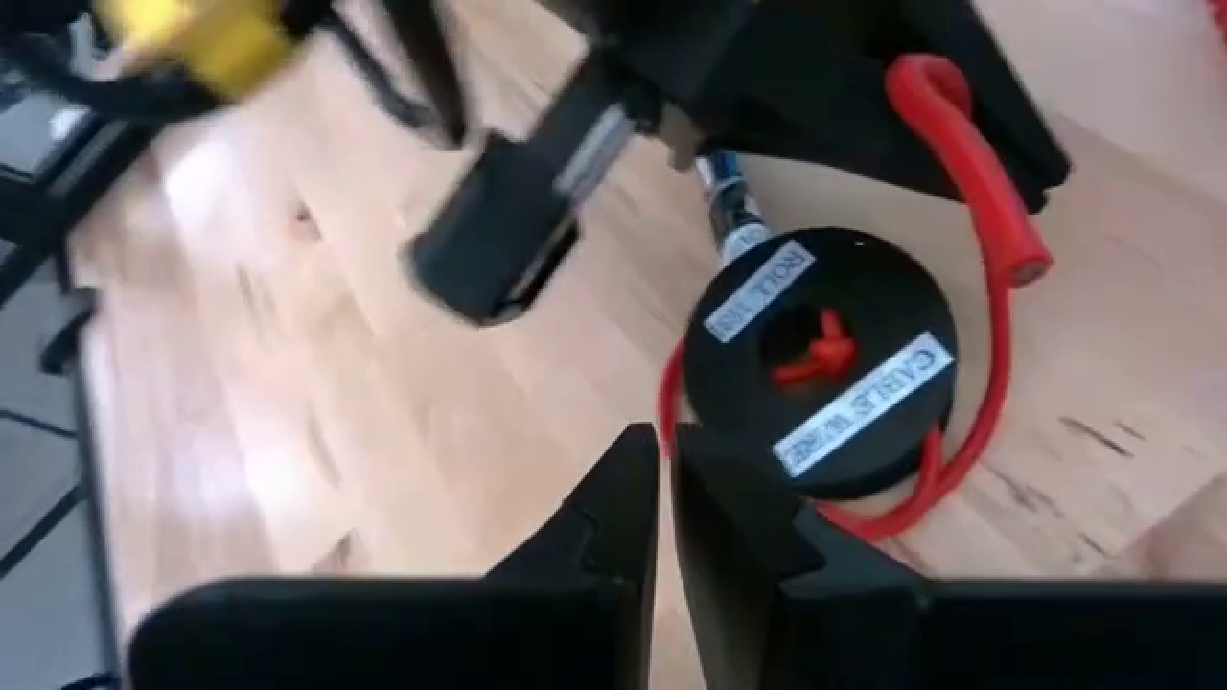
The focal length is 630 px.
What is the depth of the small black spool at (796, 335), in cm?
16.0
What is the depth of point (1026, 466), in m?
0.16
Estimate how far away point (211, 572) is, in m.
0.28
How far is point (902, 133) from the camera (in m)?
0.12
